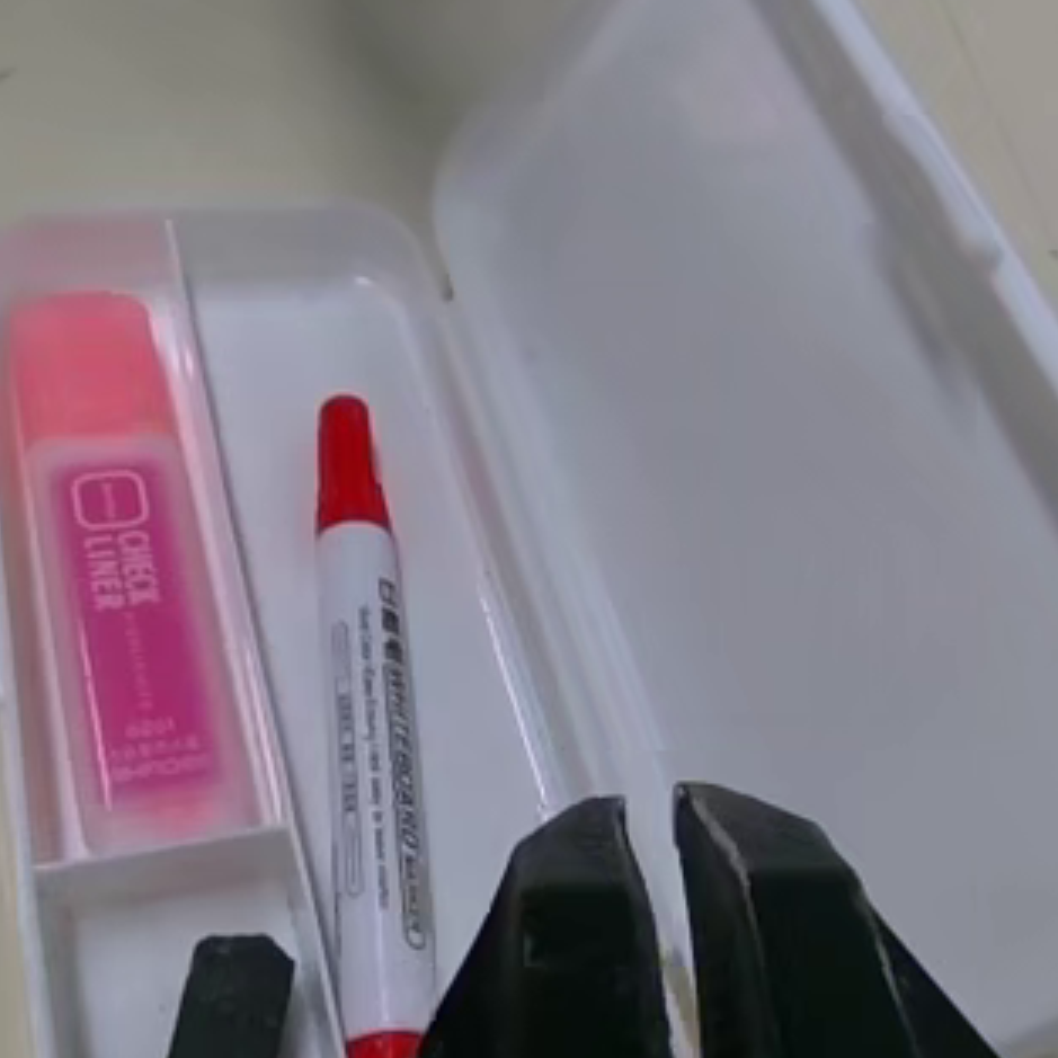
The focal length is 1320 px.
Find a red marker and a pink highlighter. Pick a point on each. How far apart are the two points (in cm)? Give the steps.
Red marker: pixel (363, 745), depth ≈ 21.2 cm
Pink highlighter: pixel (123, 579), depth ≈ 21.3 cm
Difference across the image ≈ 4.8 cm
Depth difference = 21.3 − 21.2 = 0.1 cm
Total distance = √(difference across the image² + depth difference²) = √(4.8² + 0.1²) = 4.8 cm
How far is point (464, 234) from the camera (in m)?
0.264
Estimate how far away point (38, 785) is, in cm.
20.4
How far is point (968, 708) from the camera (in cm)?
16.5
